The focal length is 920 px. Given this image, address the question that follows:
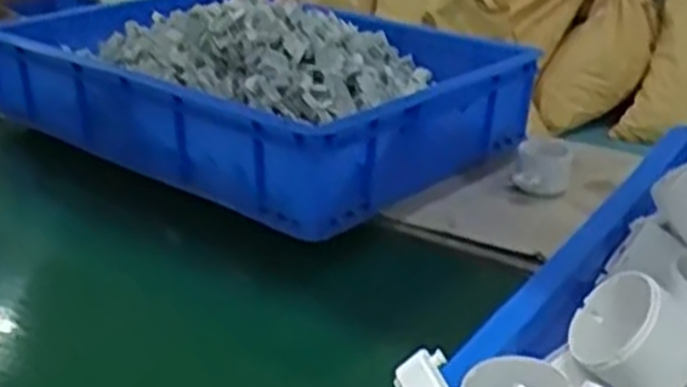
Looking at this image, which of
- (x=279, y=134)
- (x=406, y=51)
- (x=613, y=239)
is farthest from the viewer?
(x=406, y=51)

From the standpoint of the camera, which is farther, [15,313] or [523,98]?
[15,313]

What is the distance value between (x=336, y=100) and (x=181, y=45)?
0.652 ft

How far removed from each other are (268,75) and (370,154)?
0.194 meters

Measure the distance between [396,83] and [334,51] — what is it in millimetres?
94

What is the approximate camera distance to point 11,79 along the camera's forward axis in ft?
3.391

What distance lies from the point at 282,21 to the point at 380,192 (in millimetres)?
255

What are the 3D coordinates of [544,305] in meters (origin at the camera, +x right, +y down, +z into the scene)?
(0.128, 0.071, 0.588)

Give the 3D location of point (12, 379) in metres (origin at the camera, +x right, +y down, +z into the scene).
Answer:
(-0.637, 0.357, 1.747)

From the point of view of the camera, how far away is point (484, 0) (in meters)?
2.706

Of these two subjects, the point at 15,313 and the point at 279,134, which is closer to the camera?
the point at 279,134

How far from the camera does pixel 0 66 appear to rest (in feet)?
3.266

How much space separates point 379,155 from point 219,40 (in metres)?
0.272

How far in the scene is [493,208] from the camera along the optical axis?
96.3 centimetres

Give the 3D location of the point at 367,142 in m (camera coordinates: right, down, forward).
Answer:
(0.022, -0.048, 0.863)

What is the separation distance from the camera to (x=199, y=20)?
108.4 centimetres

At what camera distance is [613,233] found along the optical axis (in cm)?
66.4

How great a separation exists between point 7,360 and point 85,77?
3.322 feet

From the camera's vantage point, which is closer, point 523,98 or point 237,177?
point 237,177

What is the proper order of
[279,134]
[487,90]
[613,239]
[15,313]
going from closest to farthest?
1. [613,239]
2. [279,134]
3. [487,90]
4. [15,313]

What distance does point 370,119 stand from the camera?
2.829 ft

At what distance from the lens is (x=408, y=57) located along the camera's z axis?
3.756ft

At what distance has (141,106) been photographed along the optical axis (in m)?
0.949
